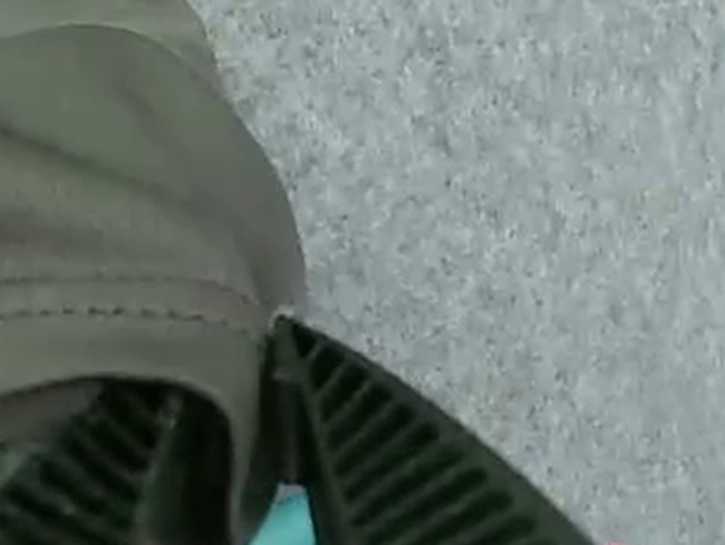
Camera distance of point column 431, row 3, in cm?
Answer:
Depth: 35.3 cm.
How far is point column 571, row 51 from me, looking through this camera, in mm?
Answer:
About 393 mm.
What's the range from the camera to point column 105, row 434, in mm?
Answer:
Depth: 115 mm.
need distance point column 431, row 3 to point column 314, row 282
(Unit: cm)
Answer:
Somewhere around 10.1 cm.
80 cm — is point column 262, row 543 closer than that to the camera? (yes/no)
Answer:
Yes.
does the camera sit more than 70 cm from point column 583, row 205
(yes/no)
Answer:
No.
